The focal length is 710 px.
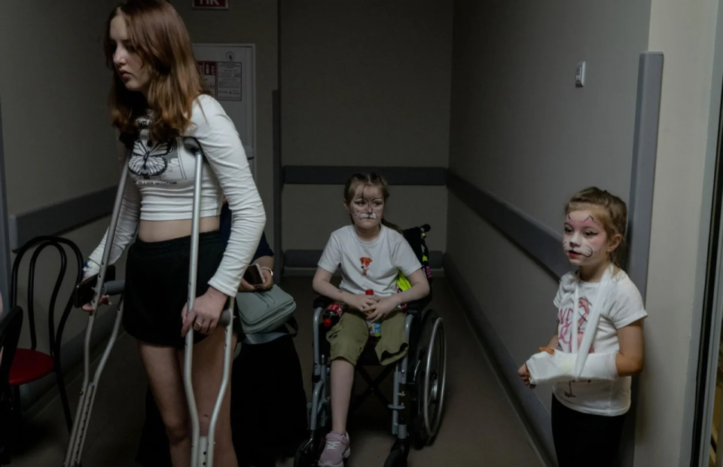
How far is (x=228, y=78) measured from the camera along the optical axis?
497 centimetres

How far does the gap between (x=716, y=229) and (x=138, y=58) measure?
149cm

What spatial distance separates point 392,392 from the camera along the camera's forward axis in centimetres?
341

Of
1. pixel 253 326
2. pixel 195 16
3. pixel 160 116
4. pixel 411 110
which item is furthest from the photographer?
pixel 411 110

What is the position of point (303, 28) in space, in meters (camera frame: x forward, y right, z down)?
(5.64, -0.46, -1.63)

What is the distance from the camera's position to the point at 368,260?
9.39 feet

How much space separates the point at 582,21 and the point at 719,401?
4.21ft

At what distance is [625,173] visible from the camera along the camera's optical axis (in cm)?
196

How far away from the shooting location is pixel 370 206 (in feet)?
9.15

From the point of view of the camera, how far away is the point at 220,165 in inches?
65.4

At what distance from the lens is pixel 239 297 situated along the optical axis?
2.39 metres

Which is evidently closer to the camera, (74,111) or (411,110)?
(74,111)

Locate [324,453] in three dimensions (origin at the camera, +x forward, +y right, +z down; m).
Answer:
(2.55, -0.13, 0.79)

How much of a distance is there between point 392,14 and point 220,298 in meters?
4.43

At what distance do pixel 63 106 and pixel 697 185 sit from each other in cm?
290

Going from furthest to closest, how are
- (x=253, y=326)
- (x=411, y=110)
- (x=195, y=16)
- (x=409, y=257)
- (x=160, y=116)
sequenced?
(x=411, y=110)
(x=195, y=16)
(x=409, y=257)
(x=253, y=326)
(x=160, y=116)

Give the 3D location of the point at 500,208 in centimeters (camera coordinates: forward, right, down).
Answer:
(357, 70, -13)

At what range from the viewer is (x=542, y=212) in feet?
9.19

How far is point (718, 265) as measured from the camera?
1803mm

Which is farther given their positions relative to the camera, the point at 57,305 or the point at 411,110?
the point at 411,110

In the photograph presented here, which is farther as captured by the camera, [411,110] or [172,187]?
[411,110]

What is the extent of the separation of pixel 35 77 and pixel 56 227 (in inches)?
27.2

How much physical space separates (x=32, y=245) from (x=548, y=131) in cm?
219
